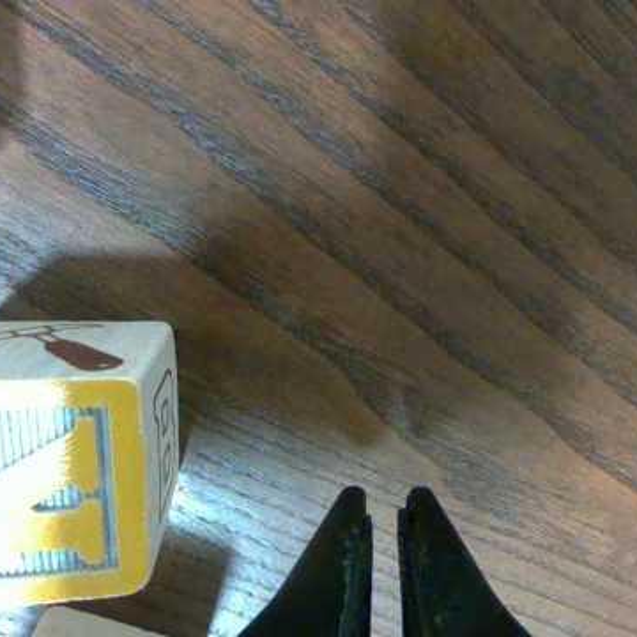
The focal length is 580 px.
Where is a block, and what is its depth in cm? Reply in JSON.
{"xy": [20, 453], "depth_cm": 6.7}
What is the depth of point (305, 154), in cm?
9.5
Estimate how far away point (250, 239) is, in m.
0.097
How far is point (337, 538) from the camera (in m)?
0.074
